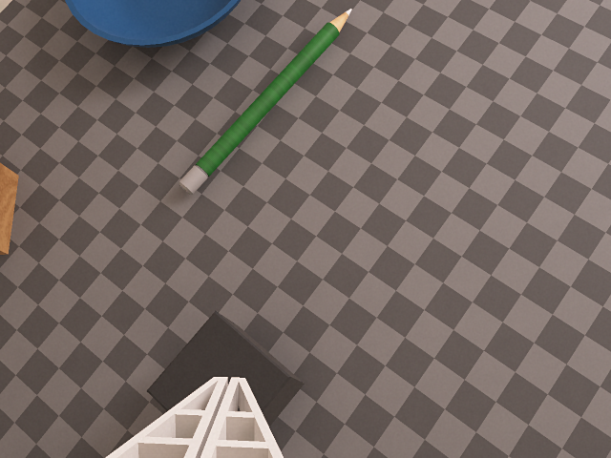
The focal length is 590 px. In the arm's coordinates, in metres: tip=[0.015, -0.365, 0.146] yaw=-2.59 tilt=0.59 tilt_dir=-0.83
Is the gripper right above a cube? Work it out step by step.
Cube: pixel (226, 360)
Where the gripper would land: (296, 403)
Gap right in the image ≈ -0.021 m
Gap up in the image ≈ 0.014 m
Image right, in the arm's axes = (cos(yaw), sin(yaw)) = (cos(-2.59), sin(-2.59)) = (-0.852, -0.524)
Image up, in the arm's axes = (-sin(yaw), cos(yaw)) = (0.524, -0.852)
Move = gap right * image right + gap up * image up = -0.021 * (-0.852, -0.524) + 0.014 * (0.524, -0.852) = (0.025, -0.001) m
New position = tip + move = (0.015, -0.365) + (0.025, -0.001) = (0.040, -0.366) m
Distance to move = sqrt(0.025^2 + (-0.001)^2) = 0.025 m
Lined up (within 0.02 m)? 0.025 >= 0.02, so no
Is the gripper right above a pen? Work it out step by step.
Pen: pixel (263, 105)
Where the gripper would land: (296, 403)
Gap right in the image ≈ -0.022 m
Gap up in the image ≈ 0.137 m
Image right, in the arm's axes = (cos(yaw), sin(yaw)) = (cos(-2.59), sin(-2.59)) = (-0.852, -0.524)
Image up, in the arm's axes = (-sin(yaw), cos(yaw)) = (0.524, -0.852)
Move = gap right * image right + gap up * image up = -0.022 * (-0.852, -0.524) + 0.137 * (0.524, -0.852) = (0.091, -0.105) m
New position = tip + move = (0.015, -0.365) + (0.091, -0.105) = (0.106, -0.470) m
Distance to move = sqrt(0.091^2 + (-0.105)^2) = 0.139 m
Lined up (within 0.02 m)? 0.139 >= 0.02, so no
